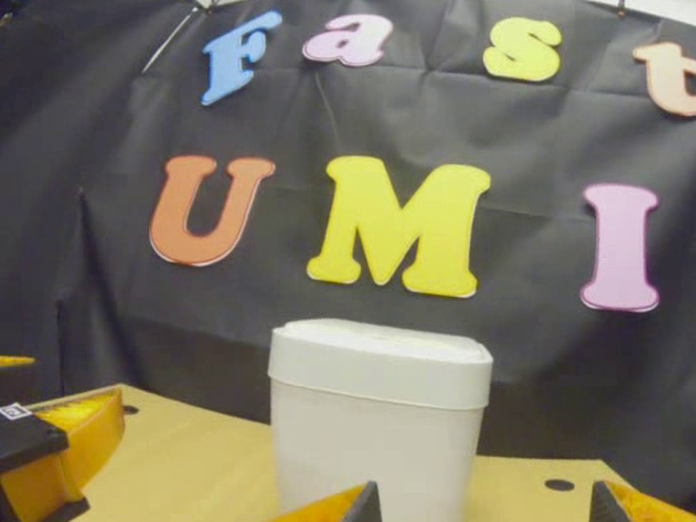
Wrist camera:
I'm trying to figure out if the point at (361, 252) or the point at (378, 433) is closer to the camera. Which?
the point at (378, 433)

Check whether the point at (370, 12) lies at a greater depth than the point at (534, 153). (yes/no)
yes

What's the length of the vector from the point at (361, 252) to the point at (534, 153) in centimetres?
approx. 43 centimeters

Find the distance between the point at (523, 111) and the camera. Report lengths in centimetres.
approx. 84 centimeters

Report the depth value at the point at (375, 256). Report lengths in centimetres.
approx. 85 centimeters

